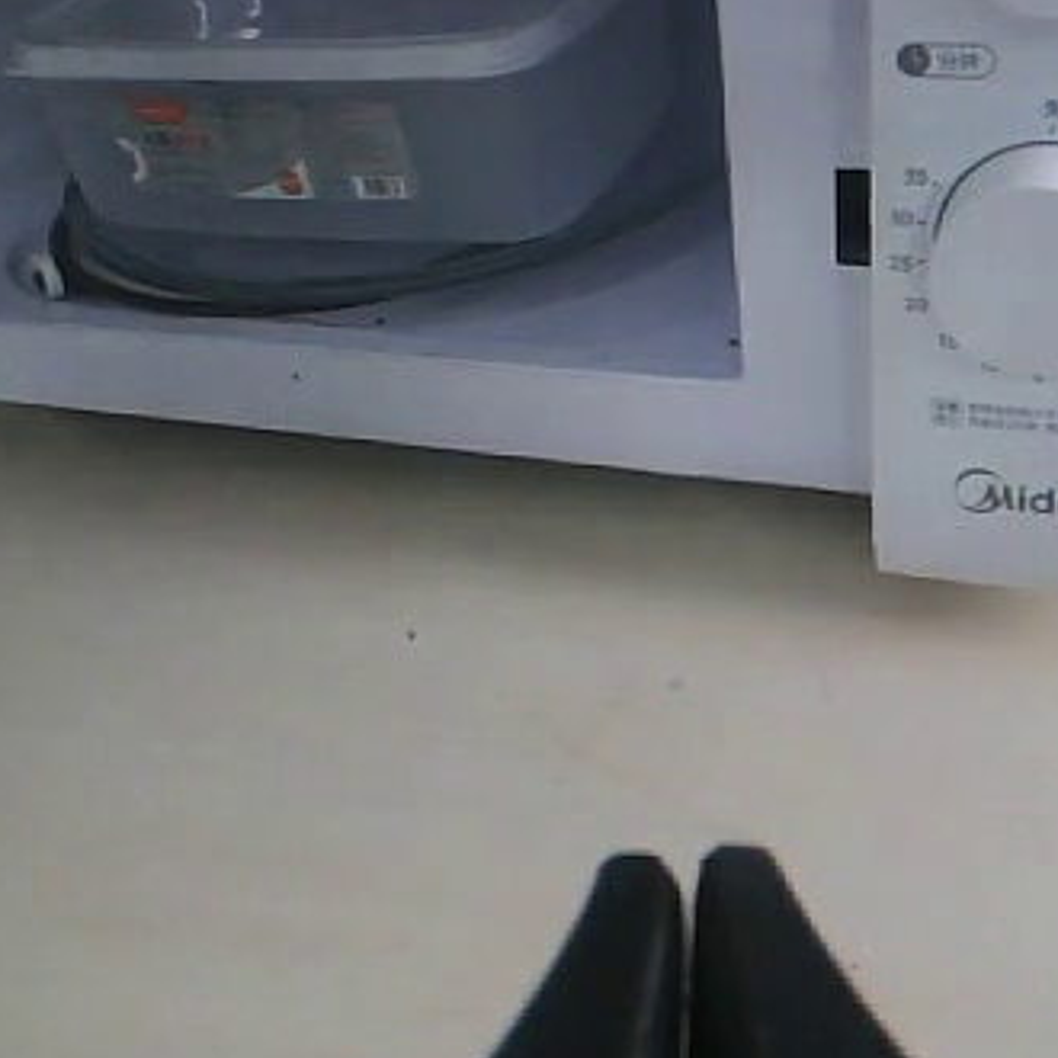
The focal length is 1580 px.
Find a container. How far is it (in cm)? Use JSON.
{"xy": [431, 65], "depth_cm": 42.2}
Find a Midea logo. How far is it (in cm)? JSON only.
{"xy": [989, 495], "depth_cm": 36.6}
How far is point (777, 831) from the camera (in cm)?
35.0
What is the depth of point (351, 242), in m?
0.469
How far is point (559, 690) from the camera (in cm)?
39.6
